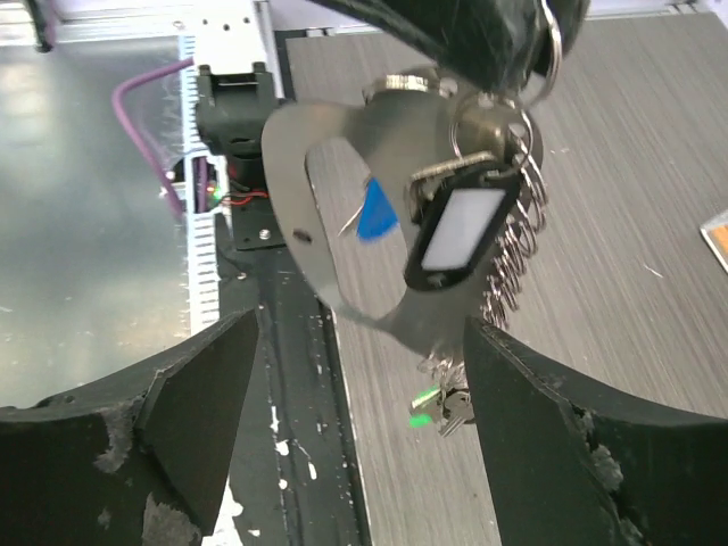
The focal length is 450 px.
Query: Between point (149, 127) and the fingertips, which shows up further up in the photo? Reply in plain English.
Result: Point (149, 127) is further up in the photo.
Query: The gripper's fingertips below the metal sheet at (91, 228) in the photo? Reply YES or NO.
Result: YES.
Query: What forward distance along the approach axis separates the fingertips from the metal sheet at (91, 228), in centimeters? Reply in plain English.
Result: Close to 25.8 centimeters.
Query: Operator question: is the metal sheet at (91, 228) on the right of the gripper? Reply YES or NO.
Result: NO
